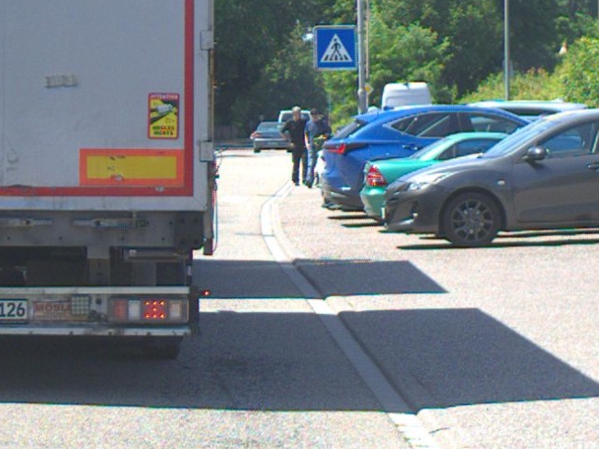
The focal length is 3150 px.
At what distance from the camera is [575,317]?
927 inches

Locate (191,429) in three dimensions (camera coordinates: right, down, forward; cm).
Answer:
(-55, 103, 1597)

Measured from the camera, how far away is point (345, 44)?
2335 inches

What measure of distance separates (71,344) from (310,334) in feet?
18.7

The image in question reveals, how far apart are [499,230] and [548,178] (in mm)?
808

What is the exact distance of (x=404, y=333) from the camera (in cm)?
2241

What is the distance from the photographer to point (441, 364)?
19756mm

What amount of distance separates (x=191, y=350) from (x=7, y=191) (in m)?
2.78

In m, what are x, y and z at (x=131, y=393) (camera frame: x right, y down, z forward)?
(-0.94, 0.94, 17.69)

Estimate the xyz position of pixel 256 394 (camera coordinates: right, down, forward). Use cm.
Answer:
(-24, 96, 1793)

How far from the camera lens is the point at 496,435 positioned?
15727 mm

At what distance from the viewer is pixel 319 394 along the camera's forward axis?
18.0 metres

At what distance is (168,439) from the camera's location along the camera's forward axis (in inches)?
607

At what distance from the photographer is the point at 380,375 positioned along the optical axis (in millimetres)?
19357

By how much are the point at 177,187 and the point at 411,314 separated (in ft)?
25.8

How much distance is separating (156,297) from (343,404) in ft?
4.22

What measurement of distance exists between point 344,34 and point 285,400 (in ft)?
138

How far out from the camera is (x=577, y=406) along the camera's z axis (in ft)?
55.4
